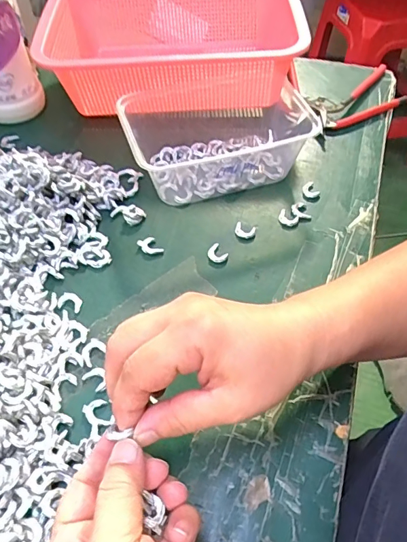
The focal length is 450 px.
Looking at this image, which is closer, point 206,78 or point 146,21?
point 206,78

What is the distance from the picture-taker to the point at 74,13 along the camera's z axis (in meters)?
0.53

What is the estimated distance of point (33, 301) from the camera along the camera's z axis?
0.34m

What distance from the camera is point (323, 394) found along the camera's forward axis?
0.978 ft

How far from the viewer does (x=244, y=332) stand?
0.22 meters

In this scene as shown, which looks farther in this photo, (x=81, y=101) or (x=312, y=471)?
(x=81, y=101)

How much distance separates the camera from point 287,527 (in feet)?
0.81

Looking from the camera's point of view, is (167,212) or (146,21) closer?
(167,212)

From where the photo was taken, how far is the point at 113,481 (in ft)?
0.67

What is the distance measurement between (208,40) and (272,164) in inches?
8.74

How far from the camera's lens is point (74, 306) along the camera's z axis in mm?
348

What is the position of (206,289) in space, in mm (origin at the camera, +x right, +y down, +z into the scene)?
(2, 15, 358)

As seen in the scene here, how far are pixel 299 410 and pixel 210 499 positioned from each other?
8.1 centimetres

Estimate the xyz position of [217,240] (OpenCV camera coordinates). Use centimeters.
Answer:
(1.3, -2.6, 38.9)

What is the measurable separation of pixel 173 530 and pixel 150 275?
203 mm

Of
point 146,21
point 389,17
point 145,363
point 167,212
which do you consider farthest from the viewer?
point 389,17

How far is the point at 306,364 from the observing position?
23.1 centimetres

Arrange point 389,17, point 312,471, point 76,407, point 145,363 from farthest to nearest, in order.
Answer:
point 389,17, point 76,407, point 312,471, point 145,363

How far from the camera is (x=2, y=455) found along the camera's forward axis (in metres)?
0.26

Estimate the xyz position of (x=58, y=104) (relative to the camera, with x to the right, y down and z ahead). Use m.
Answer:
(-0.155, -0.178, 0.504)

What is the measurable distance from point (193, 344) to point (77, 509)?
0.10 metres

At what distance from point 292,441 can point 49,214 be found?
0.862ft

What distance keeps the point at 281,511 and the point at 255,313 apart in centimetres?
12.1
